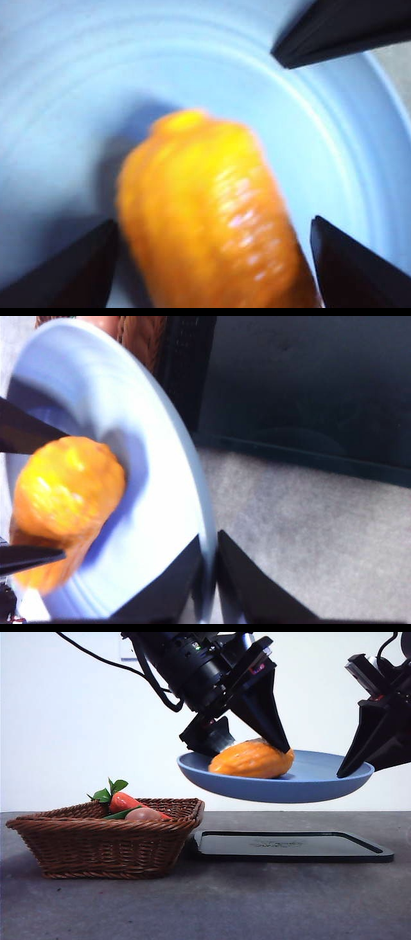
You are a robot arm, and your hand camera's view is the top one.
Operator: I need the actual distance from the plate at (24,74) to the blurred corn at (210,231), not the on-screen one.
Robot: 2.9 inches
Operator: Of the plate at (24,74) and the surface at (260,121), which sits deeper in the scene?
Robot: The surface at (260,121)
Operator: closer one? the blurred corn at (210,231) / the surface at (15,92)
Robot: The blurred corn at (210,231)
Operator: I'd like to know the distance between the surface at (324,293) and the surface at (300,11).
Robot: 3.8 inches
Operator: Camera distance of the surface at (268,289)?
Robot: 4.0 inches
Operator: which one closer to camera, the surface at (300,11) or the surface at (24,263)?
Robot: The surface at (24,263)
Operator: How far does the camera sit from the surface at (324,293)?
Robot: 4.4 inches
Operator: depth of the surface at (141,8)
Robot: 5.4 inches
